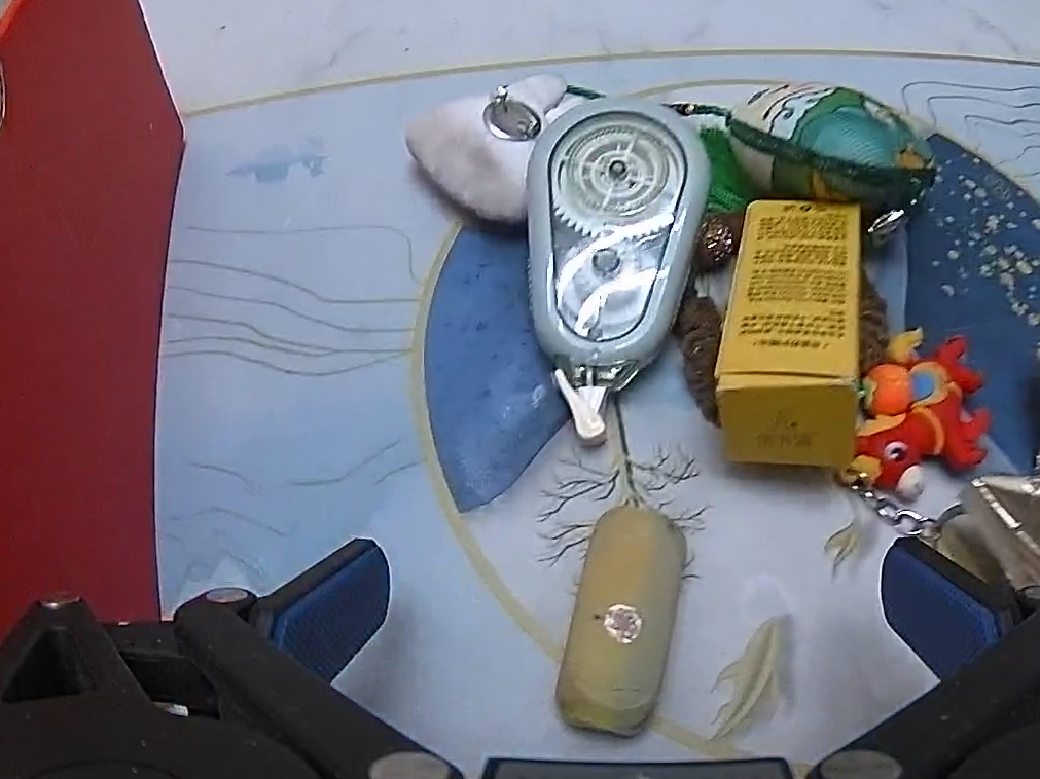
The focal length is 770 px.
Q: Is the small yellow carton at 785,370 more than 4.1 cm in width?
A: no
Q: Estimate how far from the lens the small yellow carton at 785,370 is. Answer in a sentence.
A: Measured from the camera, the small yellow carton at 785,370 is 16.3 cm away.
